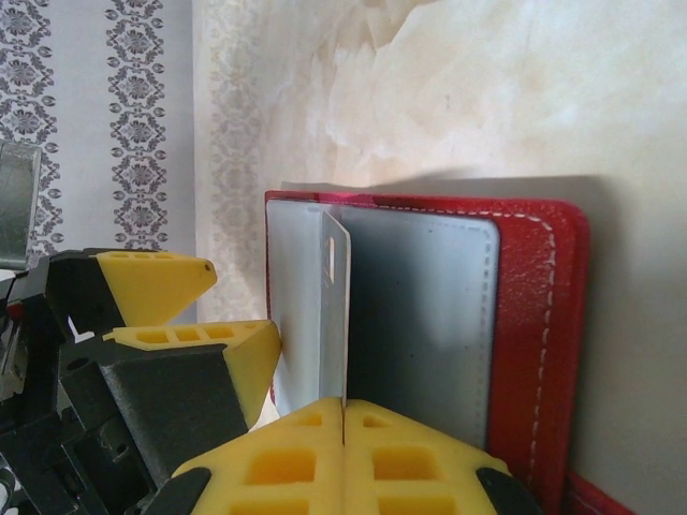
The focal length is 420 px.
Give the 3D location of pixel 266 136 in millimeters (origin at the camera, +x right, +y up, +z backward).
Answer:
(-41, 66, -223)

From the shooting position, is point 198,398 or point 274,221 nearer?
point 198,398

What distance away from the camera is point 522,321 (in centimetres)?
6.7

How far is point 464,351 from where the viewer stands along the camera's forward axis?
79mm

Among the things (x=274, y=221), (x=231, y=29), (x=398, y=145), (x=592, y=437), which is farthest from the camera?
(x=231, y=29)

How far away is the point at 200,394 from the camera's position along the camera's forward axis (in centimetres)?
13.7

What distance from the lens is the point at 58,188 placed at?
559 millimetres

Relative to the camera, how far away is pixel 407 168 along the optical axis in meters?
0.103

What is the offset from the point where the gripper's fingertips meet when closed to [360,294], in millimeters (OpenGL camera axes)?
(4, 26, -22)

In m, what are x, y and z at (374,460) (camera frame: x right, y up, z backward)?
(0.005, -0.032, -0.067)

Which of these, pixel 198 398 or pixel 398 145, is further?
pixel 198 398

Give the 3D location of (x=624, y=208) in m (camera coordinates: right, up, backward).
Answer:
(0.038, 0.007, -0.056)

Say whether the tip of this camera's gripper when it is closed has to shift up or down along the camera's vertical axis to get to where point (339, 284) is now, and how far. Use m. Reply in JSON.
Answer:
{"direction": "up", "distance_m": 0.030}

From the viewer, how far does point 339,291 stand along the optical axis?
0.337ft

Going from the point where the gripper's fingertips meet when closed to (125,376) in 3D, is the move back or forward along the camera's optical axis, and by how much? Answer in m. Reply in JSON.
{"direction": "forward", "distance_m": 0.031}

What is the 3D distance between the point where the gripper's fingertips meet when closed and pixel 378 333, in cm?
2.4

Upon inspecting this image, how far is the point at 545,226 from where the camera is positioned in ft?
0.204

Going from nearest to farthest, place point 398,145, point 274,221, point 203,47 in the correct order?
point 398,145, point 274,221, point 203,47

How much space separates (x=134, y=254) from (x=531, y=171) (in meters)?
0.228

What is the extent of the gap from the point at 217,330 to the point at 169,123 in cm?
53.7

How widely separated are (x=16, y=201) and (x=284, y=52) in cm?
12.2

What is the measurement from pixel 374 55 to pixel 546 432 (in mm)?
101

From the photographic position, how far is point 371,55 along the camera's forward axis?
0.385 feet

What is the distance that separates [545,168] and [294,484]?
0.202 feet

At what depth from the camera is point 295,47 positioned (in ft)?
0.573

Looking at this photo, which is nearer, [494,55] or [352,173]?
[494,55]

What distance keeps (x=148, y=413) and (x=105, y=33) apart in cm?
60.9
